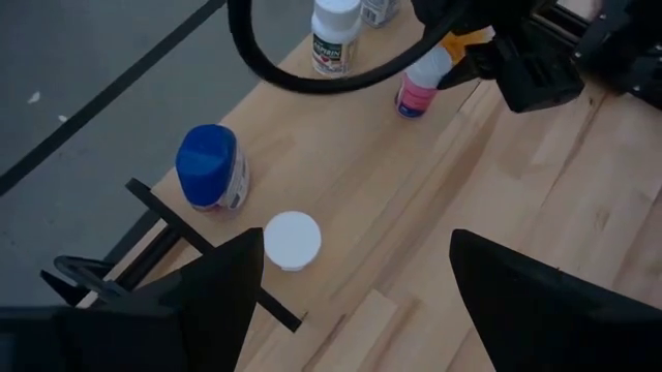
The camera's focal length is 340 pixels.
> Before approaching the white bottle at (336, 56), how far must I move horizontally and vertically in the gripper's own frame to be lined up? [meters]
Move the gripper 0.008 meters left and 0.067 meters up.
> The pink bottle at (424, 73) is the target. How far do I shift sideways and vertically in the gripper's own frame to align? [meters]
The in-plane displacement from the gripper axis to the pink bottle at (424, 73) amounts to 0.072 meters right and 0.050 meters up.
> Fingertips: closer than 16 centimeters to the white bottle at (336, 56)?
Nope
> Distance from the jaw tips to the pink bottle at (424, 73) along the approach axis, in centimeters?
Estimated 22.3 centimeters.
